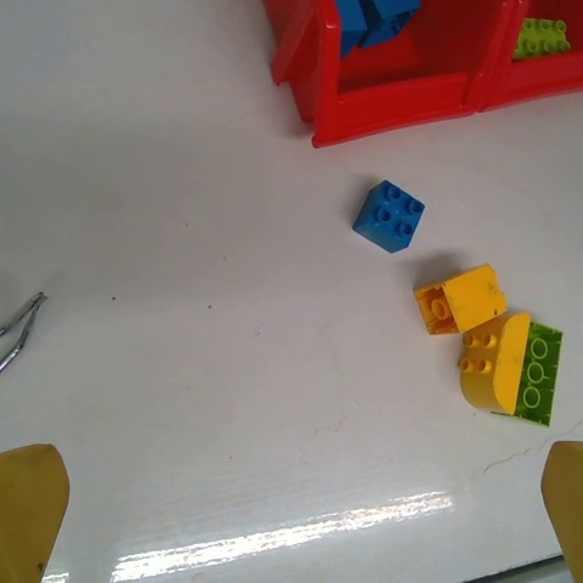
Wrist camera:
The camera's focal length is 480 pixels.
1. Is the green brick near x=544, y=340 on the right-hand or left-hand side of the blue lego near x=388, y=17 in this picture?
right
2. to avoid bumping into the small blue brick near x=390, y=213, should the gripper go left or right?
left
3. For the blue lego near x=388, y=17 to reach the small blue brick near x=390, y=213, which vertical direction in the image does it need to move?
down
